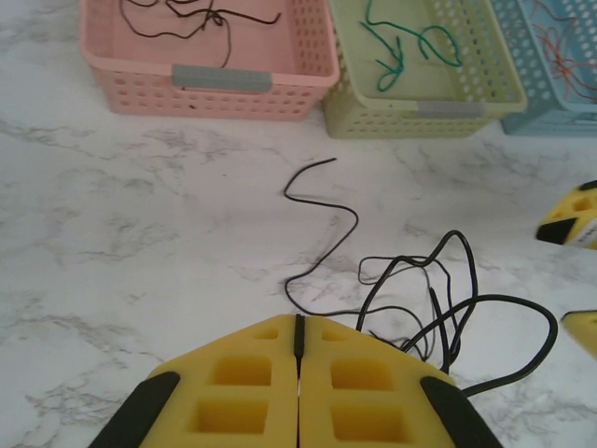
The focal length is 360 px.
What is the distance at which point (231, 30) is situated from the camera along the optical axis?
0.406 meters

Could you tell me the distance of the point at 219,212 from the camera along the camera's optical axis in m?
0.344

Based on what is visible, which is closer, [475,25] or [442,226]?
[442,226]

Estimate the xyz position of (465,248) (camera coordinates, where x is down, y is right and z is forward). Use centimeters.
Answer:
(2.9, 19.0, 40.7)

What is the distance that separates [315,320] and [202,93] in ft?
0.934

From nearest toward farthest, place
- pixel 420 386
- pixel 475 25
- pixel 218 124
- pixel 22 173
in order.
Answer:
pixel 420 386, pixel 22 173, pixel 218 124, pixel 475 25

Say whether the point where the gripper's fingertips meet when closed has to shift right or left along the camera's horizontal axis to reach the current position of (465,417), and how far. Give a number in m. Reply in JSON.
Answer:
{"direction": "right", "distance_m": 0.025}

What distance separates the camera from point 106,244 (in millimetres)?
308

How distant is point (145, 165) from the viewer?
0.337 meters

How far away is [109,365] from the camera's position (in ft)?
0.925

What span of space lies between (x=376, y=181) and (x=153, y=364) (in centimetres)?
28.2

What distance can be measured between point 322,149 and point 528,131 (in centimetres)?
29.0

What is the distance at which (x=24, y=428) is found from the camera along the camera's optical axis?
0.256 m

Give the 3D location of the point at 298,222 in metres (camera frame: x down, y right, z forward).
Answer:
(-0.001, 0.002, 0.362)

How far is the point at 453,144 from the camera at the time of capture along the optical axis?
17.78 inches

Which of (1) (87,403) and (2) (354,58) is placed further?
(2) (354,58)

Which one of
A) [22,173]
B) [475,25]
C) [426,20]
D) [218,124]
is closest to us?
[22,173]

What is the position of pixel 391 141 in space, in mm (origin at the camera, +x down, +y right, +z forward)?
(-96, 111, 425)

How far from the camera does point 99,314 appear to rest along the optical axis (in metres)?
0.290

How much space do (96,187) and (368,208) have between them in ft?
0.867

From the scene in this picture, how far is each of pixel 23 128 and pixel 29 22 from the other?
0.115m

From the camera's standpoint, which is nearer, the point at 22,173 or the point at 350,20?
the point at 22,173

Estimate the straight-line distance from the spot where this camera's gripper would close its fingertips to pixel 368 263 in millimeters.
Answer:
284

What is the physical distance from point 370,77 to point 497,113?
0.490ft

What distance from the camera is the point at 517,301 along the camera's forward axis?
404mm

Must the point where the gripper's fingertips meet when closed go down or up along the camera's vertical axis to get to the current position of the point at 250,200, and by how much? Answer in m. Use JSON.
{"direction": "up", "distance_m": 0.052}

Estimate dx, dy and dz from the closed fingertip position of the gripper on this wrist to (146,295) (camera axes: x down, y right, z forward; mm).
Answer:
(31, -127, 209)
